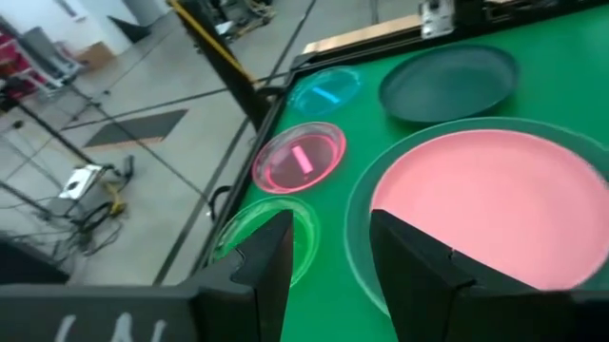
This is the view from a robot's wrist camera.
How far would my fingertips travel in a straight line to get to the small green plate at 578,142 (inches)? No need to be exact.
12 inches.
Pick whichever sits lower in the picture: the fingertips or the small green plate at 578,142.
The fingertips.
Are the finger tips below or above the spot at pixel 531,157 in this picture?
Below.
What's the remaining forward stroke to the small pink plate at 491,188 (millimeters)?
188 millimeters.
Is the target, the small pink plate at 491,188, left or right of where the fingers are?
Right.
